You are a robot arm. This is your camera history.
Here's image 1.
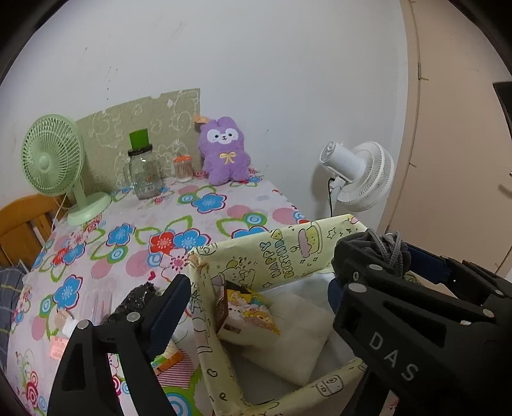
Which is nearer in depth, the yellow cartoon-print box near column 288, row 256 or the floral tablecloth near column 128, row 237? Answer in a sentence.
Looking at the yellow cartoon-print box near column 288, row 256 and the floral tablecloth near column 128, row 237, what sits nearer the lens is the yellow cartoon-print box.
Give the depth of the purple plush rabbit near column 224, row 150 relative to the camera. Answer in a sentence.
The purple plush rabbit near column 224, row 150 lies at roughly 19.9 inches from the camera.
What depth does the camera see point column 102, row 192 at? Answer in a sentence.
Along the camera's viewing axis, point column 102, row 192 is 19.2 inches out.
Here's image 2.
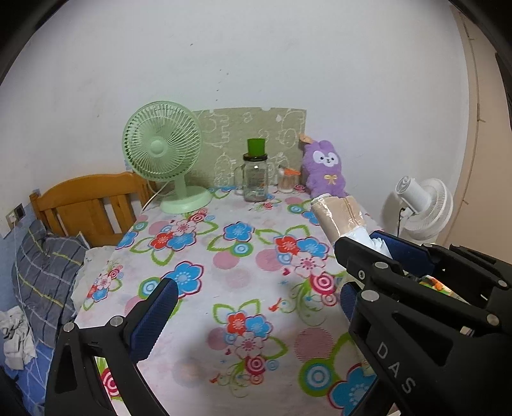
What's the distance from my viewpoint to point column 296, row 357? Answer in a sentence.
The image puts point column 296, row 357 at a depth of 8.6 inches.
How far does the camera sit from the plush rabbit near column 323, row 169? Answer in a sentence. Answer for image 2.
Relative to the camera, the plush rabbit near column 323, row 169 sits at a depth of 22.8 inches.
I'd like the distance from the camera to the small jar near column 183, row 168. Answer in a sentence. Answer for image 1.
The estimated depth of the small jar near column 183, row 168 from the camera is 20.9 inches.
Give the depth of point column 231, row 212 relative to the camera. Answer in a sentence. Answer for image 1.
The camera sees point column 231, row 212 at a depth of 16.2 inches.
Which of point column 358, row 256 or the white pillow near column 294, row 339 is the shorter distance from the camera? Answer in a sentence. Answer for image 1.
Between the white pillow near column 294, row 339 and point column 358, row 256, the nearer to the camera turns out to be point column 358, row 256.
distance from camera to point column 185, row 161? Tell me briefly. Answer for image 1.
Point column 185, row 161 sits 20.6 inches from the camera.
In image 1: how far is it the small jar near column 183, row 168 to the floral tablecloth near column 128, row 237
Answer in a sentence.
The segment joining the small jar near column 183, row 168 and the floral tablecloth near column 128, row 237 has a length of 10.7 inches.
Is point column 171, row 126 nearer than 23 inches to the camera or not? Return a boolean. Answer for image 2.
true
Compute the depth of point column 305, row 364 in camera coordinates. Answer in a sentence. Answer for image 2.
The distance between the lens and point column 305, row 364 is 8.2 inches.
